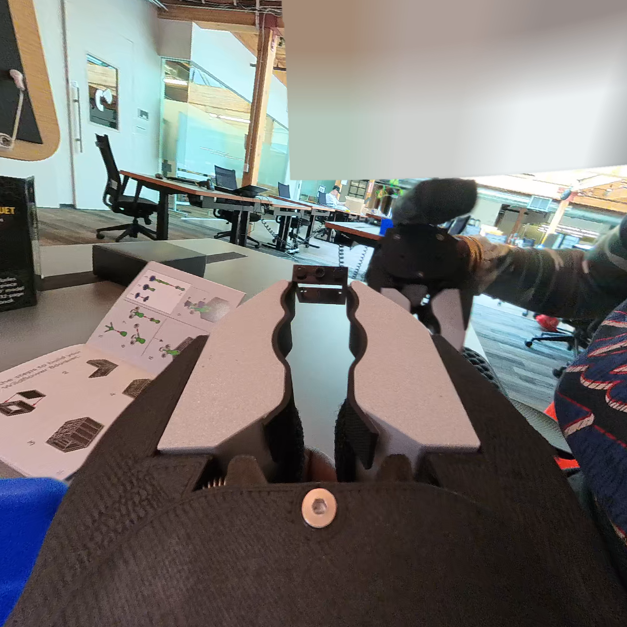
| farther from viewpoint pixel column 124, row 429 vs pixel column 68, row 609 | pixel column 124, row 429 |
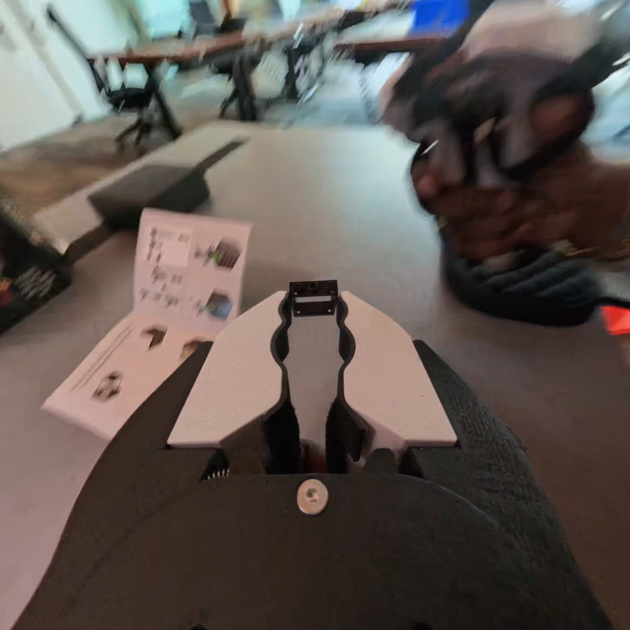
| farther from viewpoint pixel column 23, row 325 vs pixel column 380, row 405 | pixel column 23, row 325 |
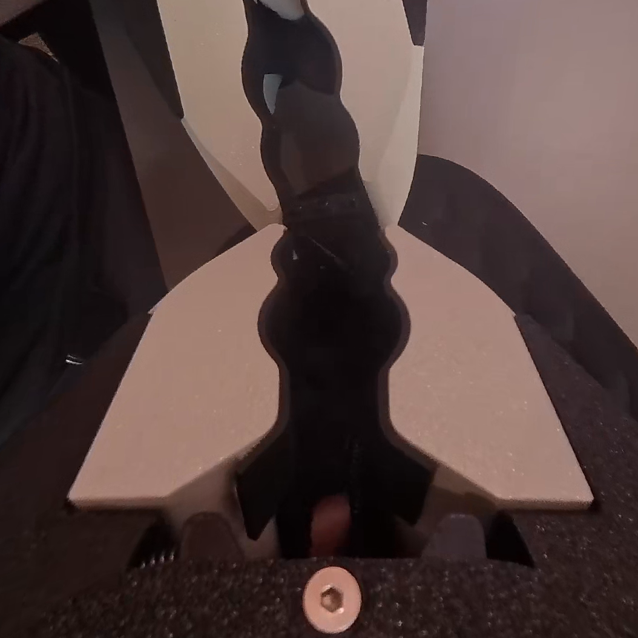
| farther from viewpoint pixel column 76, row 212 vs pixel column 272, row 298 | pixel column 76, row 212 |
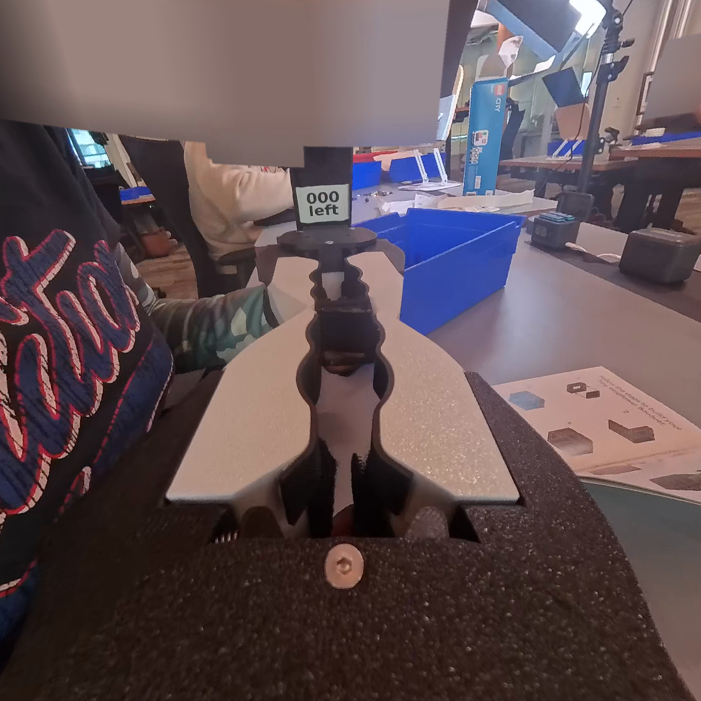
| farther from viewpoint pixel column 93, row 505 vs pixel column 513, row 391 | pixel column 513, row 391 |
